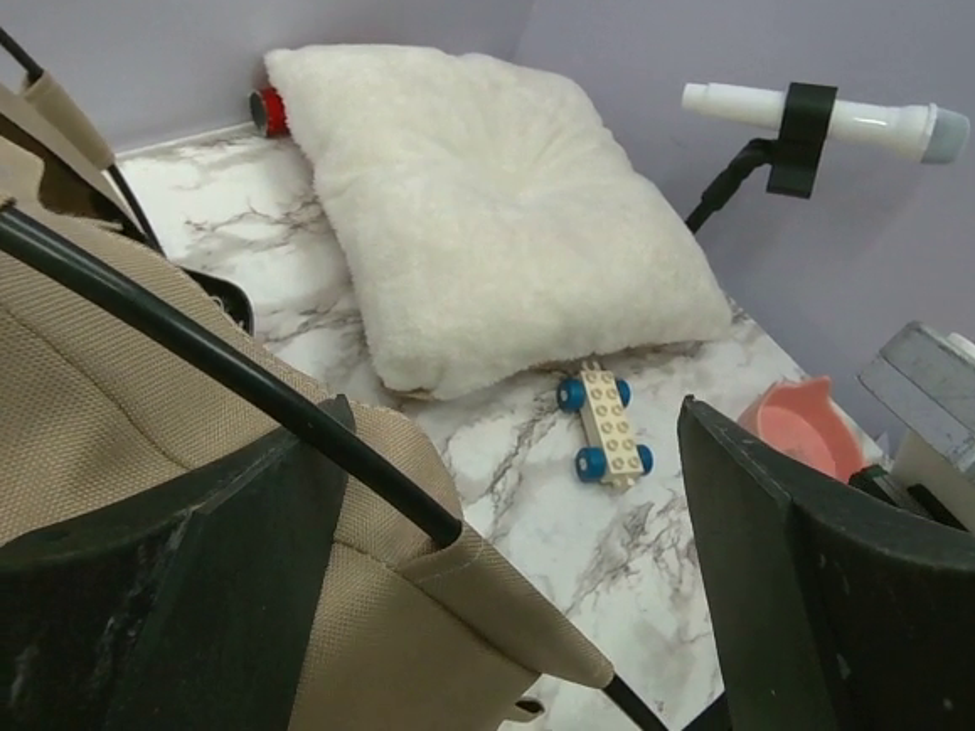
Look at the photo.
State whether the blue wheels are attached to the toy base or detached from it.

attached

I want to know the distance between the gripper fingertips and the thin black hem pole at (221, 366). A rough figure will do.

About 63 mm

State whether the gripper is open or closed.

open

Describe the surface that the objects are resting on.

The objects are on a white surface with a grey-brown marble pattern.

